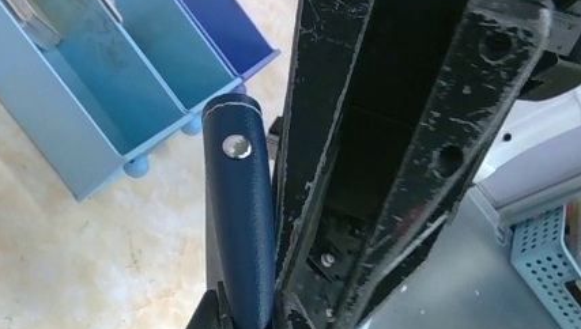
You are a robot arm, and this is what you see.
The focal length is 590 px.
What's the camera's distance to the credit cards at (x=12, y=7) in centimetres? Leave out the unit.
36.8
Next: the blue box at (x=26, y=80) or pixel (x=470, y=142), which is closer to the camera?
pixel (x=470, y=142)
depth of pixel (x=34, y=106)
(in centimetres) Leave out the unit.
39.6
please estimate depth for pixel (x=490, y=56)
(in centimetres) Leave out the unit.
16.3
